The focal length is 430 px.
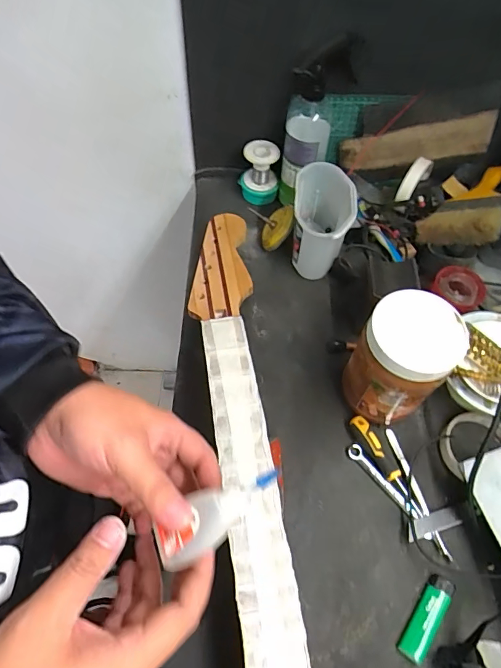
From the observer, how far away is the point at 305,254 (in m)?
0.600

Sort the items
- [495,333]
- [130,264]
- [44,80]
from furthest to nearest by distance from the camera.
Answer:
[130,264], [44,80], [495,333]

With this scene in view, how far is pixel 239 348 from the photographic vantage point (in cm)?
47.1

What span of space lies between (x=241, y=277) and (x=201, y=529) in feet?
1.094

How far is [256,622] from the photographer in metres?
0.353

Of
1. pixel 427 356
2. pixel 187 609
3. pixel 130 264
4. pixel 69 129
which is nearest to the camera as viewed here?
pixel 187 609

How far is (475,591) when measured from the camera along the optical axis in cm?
41.8

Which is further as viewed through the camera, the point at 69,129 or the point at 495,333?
the point at 69,129

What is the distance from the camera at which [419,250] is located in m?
0.631

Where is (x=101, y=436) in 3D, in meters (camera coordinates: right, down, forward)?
(-0.089, 0.062, 0.257)

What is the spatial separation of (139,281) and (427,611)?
31.05 inches

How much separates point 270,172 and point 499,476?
526mm

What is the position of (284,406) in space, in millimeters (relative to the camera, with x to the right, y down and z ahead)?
(43, 92, 541)

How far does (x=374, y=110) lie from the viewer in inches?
24.41

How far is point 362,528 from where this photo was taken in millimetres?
461

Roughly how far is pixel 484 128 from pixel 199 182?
17.79 inches

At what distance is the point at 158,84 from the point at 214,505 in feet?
1.962

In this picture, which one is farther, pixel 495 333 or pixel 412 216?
pixel 412 216

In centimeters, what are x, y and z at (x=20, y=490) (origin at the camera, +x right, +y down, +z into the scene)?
(-14.7, 10.0, 27.3)

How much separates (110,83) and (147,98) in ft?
0.177

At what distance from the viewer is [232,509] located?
0.847ft

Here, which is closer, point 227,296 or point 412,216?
point 227,296

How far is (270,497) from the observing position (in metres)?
0.402
